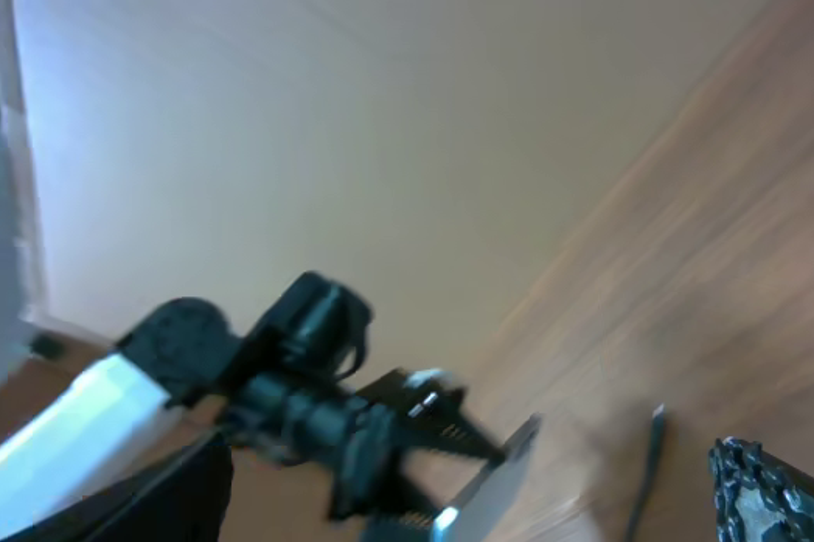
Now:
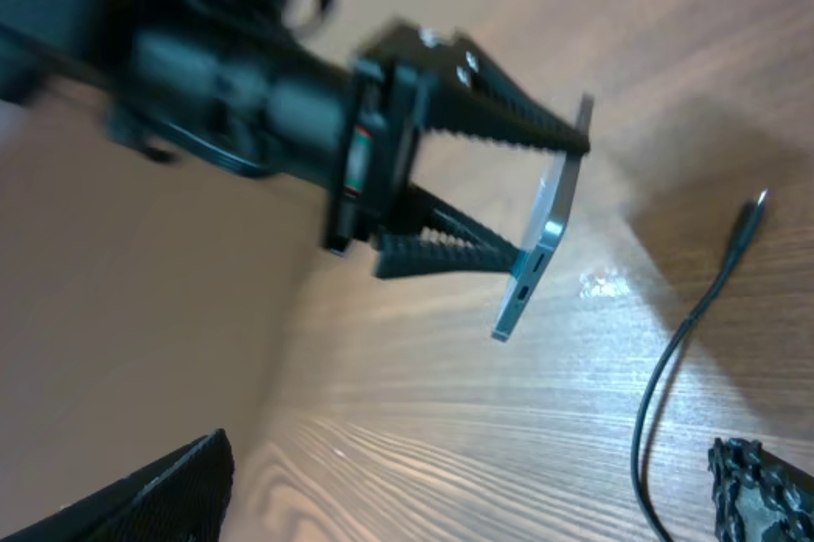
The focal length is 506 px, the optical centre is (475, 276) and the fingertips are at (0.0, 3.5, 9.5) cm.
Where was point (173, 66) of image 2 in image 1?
[264, 393]
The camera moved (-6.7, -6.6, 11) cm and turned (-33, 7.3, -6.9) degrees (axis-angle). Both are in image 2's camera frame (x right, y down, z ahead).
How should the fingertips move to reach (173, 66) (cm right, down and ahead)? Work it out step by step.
Same point in image 1: (264, 393)
Lens distortion: too large to triangulate
Depth: about 20.4 cm
Right of the camera: about -12.3 cm
Down from the camera: about -8.6 cm
Offset = (right, down, depth) - fingertips = (-12.3, -8.6, 20.4) - (0.0, 3.5, 9.5) = (-12.3, -12.1, 10.9) cm
Is that point where the fingertips would close? no
